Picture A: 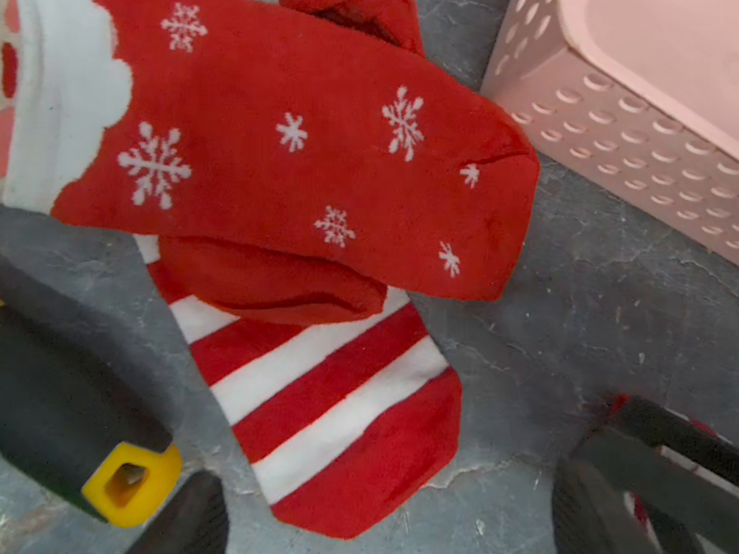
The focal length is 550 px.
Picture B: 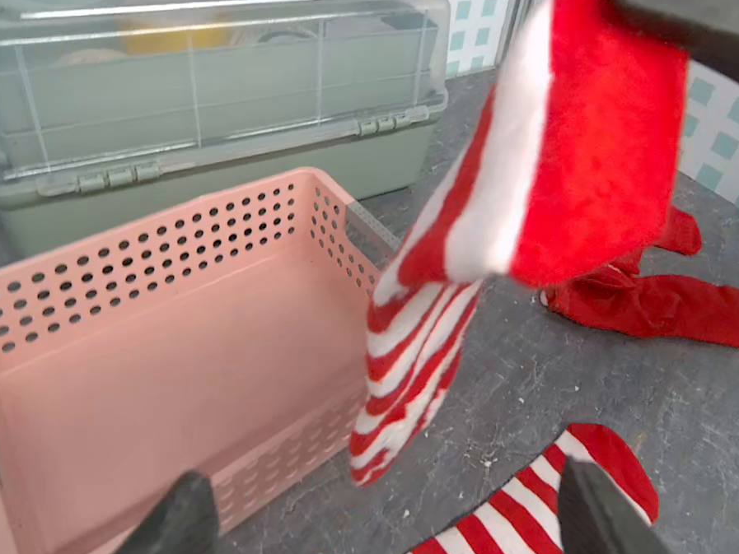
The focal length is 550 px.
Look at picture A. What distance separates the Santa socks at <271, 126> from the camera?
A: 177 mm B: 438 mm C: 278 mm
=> A: 177 mm
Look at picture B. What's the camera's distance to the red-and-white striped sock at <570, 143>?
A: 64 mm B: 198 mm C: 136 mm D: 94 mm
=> D: 94 mm
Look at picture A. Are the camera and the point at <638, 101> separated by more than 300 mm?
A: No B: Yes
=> A: No
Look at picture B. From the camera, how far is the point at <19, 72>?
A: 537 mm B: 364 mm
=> B: 364 mm
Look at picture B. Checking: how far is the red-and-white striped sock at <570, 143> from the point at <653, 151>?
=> 17 mm
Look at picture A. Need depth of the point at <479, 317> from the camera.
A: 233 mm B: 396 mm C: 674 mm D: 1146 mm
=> A: 233 mm
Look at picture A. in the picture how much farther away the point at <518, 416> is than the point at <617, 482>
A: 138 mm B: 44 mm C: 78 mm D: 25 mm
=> C: 78 mm
